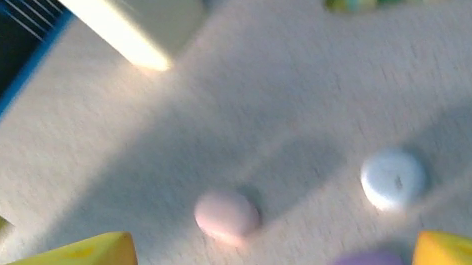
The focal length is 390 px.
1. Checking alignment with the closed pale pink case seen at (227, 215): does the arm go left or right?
left
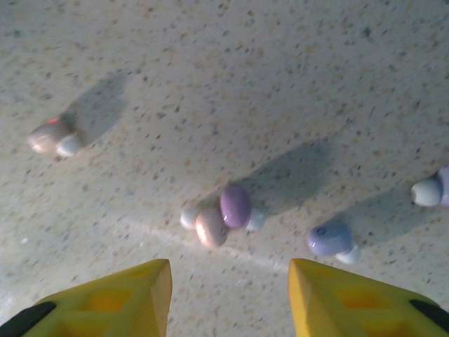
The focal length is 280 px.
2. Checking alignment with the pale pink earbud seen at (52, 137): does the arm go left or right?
left
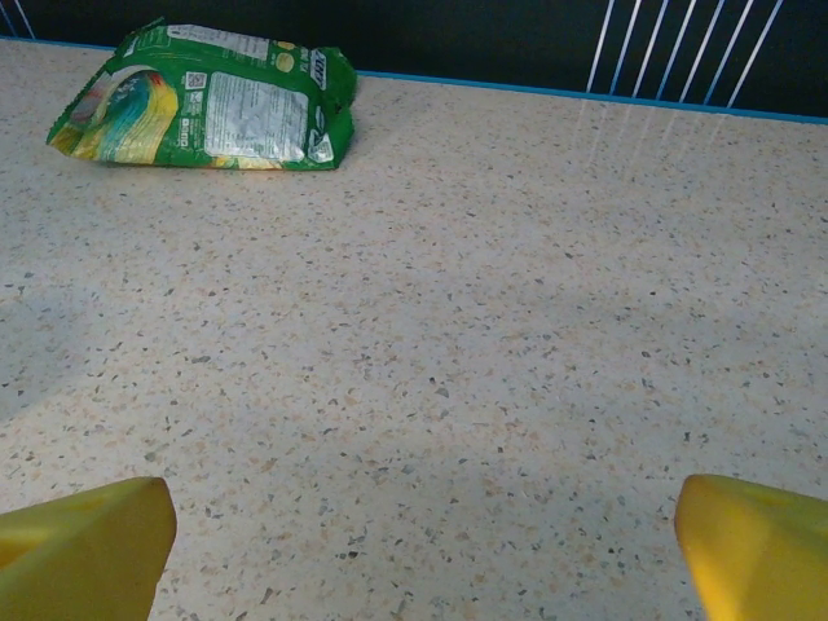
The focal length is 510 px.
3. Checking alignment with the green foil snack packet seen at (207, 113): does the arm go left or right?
left
